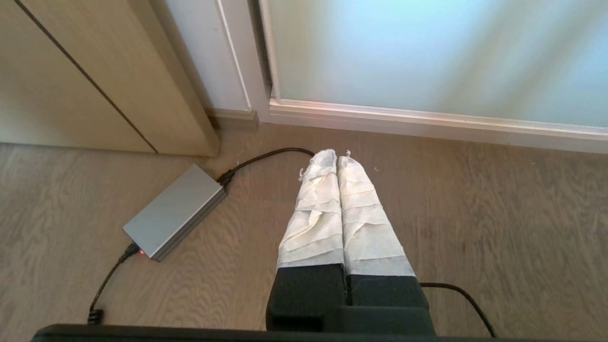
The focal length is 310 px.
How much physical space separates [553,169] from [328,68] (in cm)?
65.2

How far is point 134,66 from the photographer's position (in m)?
0.505

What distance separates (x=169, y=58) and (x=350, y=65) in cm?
36.2

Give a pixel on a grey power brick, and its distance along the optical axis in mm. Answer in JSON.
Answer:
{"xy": [175, 211], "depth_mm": 704}

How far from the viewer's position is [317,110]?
31.93 inches

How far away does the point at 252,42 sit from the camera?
1.997 feet

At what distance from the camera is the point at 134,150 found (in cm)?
79.1

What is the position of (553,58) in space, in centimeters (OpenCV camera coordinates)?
(48.2, -22.9, 59.2)

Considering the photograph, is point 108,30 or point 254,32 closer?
point 108,30

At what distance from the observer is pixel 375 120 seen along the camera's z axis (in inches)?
32.12

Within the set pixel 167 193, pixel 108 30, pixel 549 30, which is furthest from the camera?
pixel 167 193

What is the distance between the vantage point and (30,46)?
0.480 m

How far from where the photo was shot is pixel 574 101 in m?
0.696

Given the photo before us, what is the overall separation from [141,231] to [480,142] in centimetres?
88.9

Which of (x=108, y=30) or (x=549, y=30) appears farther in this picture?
(x=549, y=30)

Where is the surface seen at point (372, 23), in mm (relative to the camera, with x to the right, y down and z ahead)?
(123, -279, 561)

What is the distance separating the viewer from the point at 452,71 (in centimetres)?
64.7

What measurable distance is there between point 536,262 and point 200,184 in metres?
0.804
